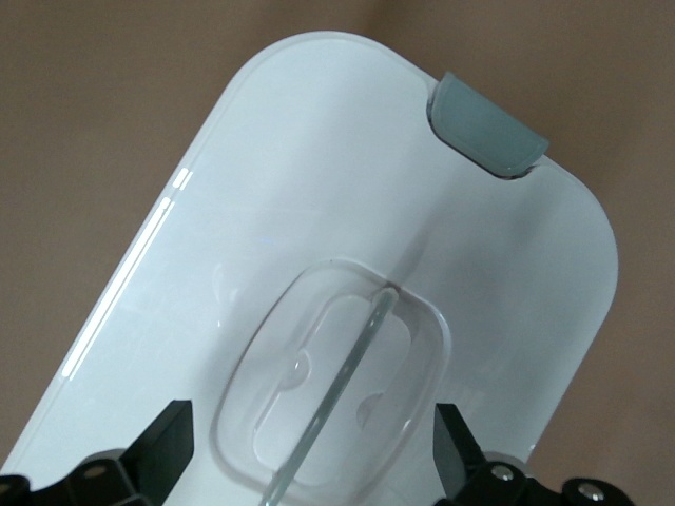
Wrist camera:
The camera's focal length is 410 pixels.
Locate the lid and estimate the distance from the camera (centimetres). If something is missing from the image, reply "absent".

(317, 190), 20.7 centimetres

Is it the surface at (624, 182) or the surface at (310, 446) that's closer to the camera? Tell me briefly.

The surface at (310, 446) is nearer.

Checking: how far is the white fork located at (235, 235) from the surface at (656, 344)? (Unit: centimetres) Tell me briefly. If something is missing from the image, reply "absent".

absent

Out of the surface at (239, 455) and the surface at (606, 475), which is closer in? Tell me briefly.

It's the surface at (239, 455).

